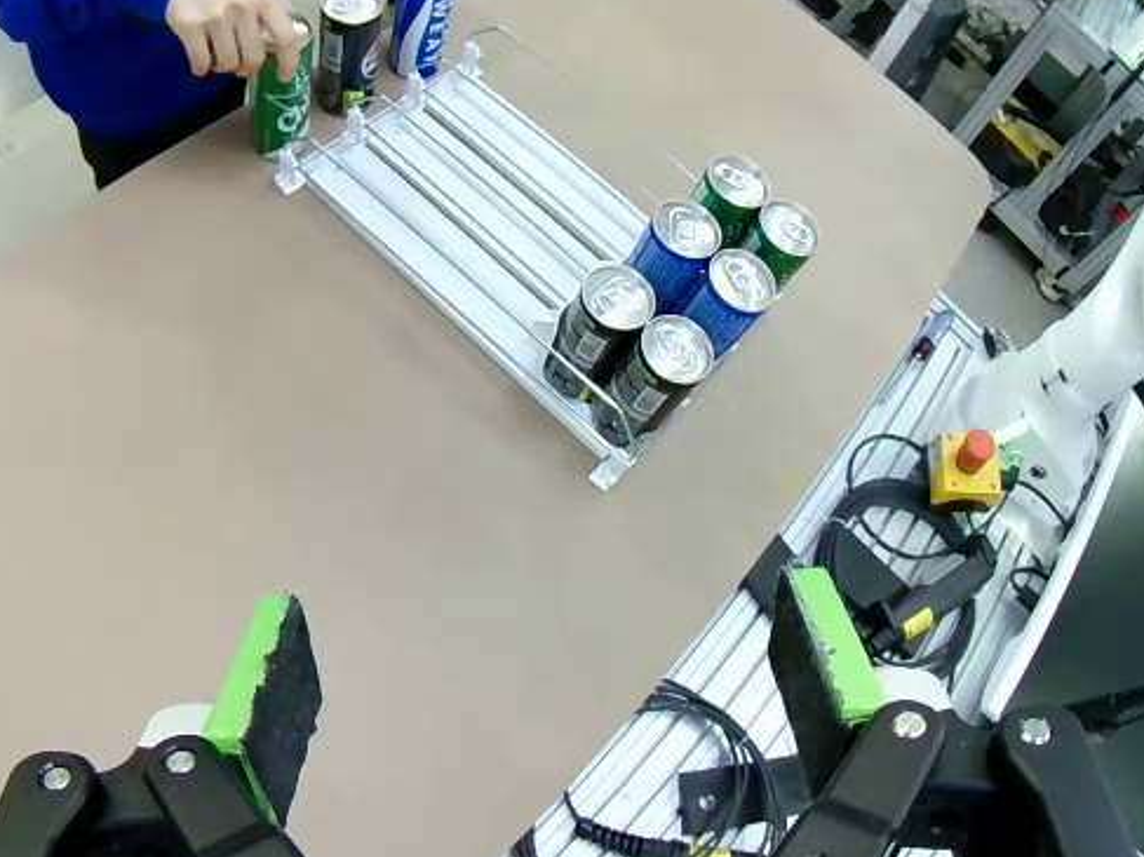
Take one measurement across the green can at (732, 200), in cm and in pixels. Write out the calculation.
Real size ≈ 5.0 cm
Endpoints: (700, 183), (758, 215)
Apparent size = √((758 - 700)² + (215 - 183)²) = 66 px
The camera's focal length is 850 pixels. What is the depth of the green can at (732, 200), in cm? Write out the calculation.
Depth = focal length · real size / apparent size = 850 · 5.0 / 66 = 64.4 cm
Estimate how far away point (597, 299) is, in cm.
56.2
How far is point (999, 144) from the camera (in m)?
2.163
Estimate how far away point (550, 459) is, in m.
0.642
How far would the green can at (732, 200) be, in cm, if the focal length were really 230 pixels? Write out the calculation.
Depth = focal length · real size / apparent size = 230 · 5.0 / 66 = 17.4 cm
